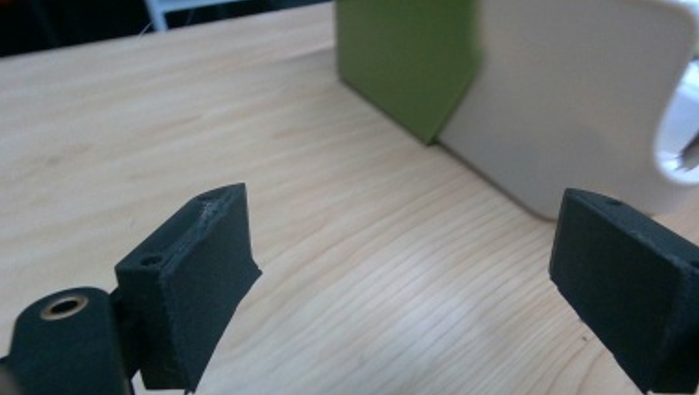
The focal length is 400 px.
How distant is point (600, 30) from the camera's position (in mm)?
142

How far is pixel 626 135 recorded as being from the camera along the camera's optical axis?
0.15m

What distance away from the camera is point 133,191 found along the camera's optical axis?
233mm

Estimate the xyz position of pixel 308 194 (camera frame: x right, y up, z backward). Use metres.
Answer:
(-0.023, 0.002, -0.227)

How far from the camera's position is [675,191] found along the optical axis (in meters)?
0.14

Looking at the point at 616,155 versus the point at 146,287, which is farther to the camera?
the point at 616,155

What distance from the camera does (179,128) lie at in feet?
0.93

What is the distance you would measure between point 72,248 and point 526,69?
9.16 inches

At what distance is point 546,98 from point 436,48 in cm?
6.9

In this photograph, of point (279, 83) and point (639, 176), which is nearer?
point (639, 176)

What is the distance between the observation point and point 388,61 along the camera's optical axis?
0.26 m

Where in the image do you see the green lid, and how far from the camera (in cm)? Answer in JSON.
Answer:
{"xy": [402, 50], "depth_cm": 24.3}

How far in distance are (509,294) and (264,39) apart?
13.58 inches

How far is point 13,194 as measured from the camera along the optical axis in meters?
0.23

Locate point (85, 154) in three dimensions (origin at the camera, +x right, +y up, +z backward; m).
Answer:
(-0.169, 0.028, -0.262)

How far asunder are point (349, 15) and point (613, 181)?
0.668 ft

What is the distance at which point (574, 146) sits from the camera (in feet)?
0.56

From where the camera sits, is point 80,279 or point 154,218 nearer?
point 80,279
